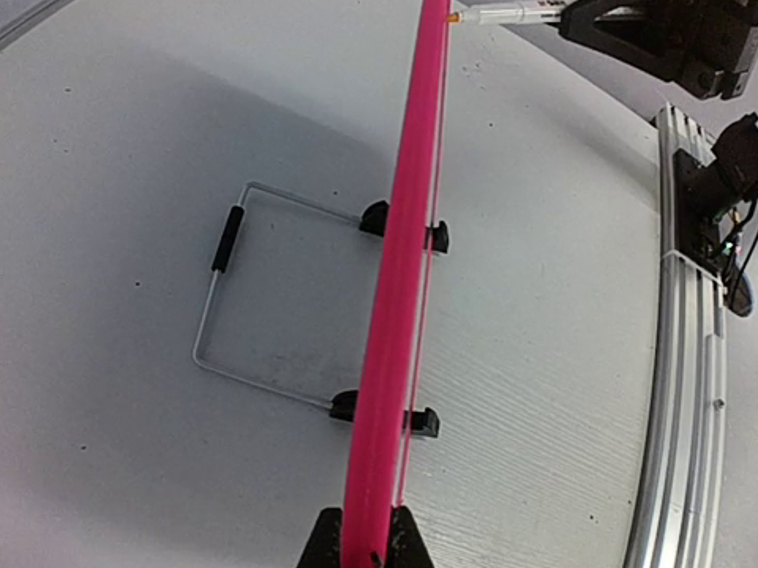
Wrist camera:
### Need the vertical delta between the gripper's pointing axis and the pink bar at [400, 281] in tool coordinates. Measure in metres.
up 0.049m

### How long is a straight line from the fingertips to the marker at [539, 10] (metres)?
0.194m

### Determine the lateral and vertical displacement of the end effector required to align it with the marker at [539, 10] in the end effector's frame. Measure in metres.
right 0.068m, up 0.091m

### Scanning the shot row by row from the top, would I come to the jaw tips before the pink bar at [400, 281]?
no

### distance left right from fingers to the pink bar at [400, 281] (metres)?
right 0.004m

